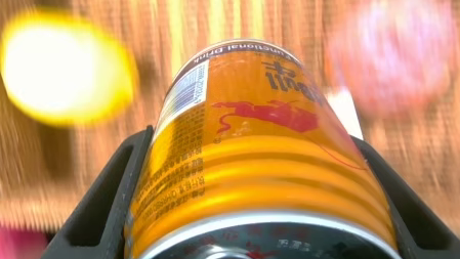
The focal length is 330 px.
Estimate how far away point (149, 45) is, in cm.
24.3
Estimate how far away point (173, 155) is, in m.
0.08
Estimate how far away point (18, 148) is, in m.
0.22
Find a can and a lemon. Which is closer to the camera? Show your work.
Can: pixel (260, 254), depth ≈ 7.0 cm
Lemon: pixel (68, 67), depth ≈ 18.9 cm
Comparison: 7.0 < 18.9
Closer to the camera: can
